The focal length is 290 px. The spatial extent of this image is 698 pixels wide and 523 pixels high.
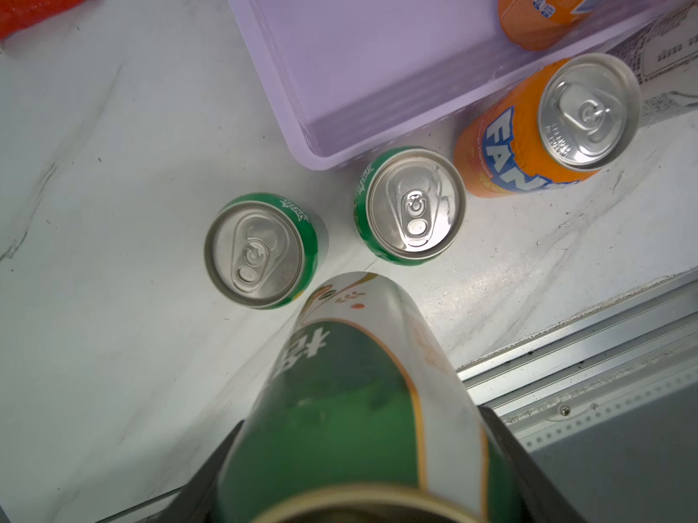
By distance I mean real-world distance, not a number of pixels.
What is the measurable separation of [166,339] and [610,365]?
1.441 feet

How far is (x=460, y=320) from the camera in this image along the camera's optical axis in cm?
28.7

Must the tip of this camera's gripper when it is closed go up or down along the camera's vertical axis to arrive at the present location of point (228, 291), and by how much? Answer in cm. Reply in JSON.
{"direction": "up", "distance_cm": 3.5}

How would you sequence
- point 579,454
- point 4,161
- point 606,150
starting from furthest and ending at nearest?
1. point 579,454
2. point 4,161
3. point 606,150

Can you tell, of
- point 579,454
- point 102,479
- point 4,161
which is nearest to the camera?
point 4,161

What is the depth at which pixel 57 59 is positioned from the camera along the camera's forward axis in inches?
9.35

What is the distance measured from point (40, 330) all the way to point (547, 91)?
430 millimetres

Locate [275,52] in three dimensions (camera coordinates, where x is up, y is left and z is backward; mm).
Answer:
(161, 60, -241)

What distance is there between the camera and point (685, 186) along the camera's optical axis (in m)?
0.277

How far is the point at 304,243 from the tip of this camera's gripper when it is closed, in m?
0.089

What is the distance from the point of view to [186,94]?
0.246 metres

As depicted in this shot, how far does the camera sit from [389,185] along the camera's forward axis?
6.13 inches

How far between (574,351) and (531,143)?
0.235 m

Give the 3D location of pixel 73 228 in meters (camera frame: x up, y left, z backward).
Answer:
(0.027, 0.247, -0.257)

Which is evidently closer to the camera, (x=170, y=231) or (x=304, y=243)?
(x=304, y=243)

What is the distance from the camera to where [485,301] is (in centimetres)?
28.5

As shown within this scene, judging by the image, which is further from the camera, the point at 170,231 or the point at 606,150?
the point at 170,231

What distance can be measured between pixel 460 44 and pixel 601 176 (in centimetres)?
16.9

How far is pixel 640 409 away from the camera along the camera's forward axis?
311 millimetres

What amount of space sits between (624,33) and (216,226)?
0.263 m

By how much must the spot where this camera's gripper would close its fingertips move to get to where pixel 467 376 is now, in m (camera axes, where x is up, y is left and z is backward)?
(-0.058, -0.120, -0.202)

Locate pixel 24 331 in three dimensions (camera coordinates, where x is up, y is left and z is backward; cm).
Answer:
(-6.2, 30.3, -26.8)

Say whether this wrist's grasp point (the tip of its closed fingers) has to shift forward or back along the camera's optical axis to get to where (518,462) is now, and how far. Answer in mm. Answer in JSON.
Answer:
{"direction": "back", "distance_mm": 21}

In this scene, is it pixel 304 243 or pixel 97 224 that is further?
pixel 97 224

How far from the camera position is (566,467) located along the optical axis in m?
0.318

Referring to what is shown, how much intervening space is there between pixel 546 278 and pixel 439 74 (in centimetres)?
20.0

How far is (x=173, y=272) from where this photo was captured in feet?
0.874
